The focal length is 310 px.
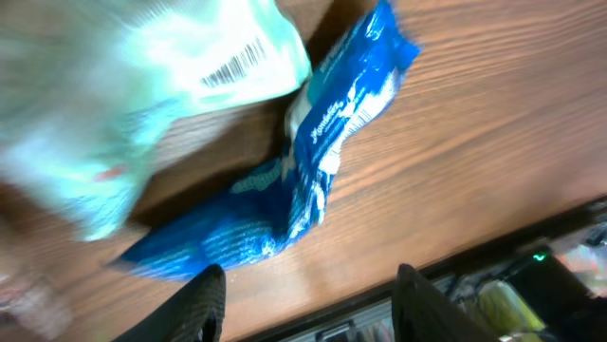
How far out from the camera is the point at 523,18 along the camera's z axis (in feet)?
0.513

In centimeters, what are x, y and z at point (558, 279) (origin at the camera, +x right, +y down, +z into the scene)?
(27.0, 11.5, 32.6)

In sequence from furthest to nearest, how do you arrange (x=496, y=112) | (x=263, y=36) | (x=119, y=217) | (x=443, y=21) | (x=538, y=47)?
1. (x=496, y=112)
2. (x=538, y=47)
3. (x=443, y=21)
4. (x=119, y=217)
5. (x=263, y=36)

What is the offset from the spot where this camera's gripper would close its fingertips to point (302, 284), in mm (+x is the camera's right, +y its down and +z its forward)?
(-2, 70, 189)

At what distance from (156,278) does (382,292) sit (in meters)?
0.258

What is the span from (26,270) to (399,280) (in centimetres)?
20.4

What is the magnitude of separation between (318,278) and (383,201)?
10.4 cm

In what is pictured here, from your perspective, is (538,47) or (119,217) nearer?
(119,217)

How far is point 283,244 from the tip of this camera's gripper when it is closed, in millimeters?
46

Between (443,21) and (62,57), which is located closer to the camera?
(62,57)

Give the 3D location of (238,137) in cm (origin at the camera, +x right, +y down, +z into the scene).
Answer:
(-3.3, -1.7, 15.3)

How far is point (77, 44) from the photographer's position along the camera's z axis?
7.7 cm

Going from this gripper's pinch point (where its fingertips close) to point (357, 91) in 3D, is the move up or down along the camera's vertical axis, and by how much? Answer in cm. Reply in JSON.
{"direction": "up", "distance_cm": 6.3}

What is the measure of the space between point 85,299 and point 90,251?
0.053 metres

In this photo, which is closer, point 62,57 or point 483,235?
point 62,57

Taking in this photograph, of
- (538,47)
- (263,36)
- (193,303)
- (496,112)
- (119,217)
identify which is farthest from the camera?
(496,112)

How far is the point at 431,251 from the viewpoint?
1.060ft

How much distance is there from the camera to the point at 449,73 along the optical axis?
166mm

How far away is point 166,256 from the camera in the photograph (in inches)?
5.84

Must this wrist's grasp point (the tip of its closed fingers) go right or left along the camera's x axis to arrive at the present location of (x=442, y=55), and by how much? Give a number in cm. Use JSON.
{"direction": "right", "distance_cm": 7.1}

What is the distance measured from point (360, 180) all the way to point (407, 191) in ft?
0.159

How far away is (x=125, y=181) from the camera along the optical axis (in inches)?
4.16

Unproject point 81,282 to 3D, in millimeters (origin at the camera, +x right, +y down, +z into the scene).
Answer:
(-140, 69, 191)

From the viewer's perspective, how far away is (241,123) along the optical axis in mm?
148

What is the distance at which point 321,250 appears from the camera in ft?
0.836

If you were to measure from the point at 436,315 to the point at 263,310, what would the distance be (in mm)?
265

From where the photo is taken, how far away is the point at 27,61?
7.6 cm
